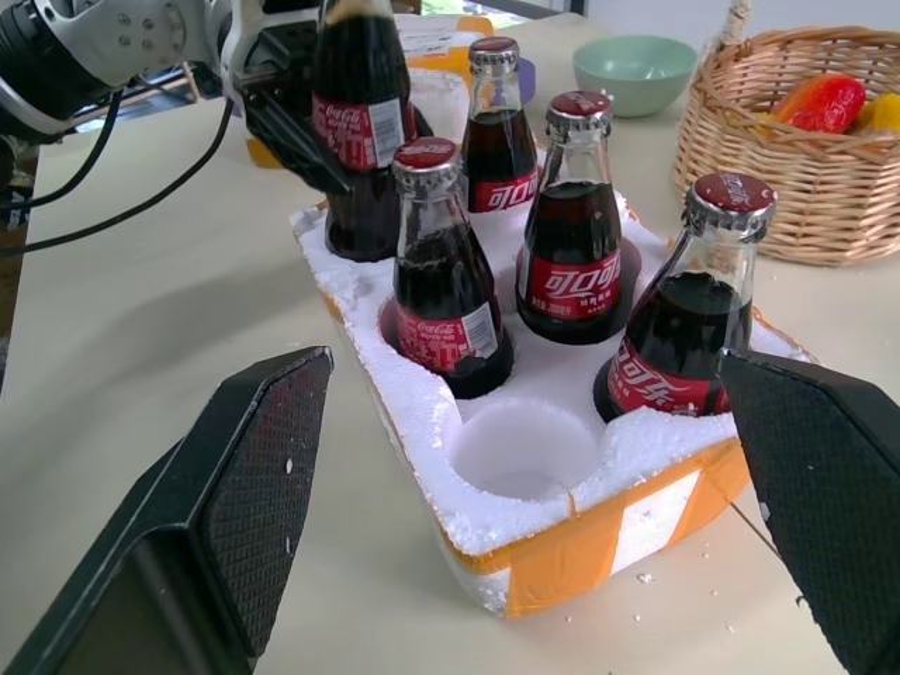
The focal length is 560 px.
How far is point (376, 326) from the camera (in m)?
0.28
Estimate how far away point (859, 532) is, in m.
0.07
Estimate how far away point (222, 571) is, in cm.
6.1
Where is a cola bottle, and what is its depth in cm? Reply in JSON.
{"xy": [452, 331], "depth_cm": 25.7}
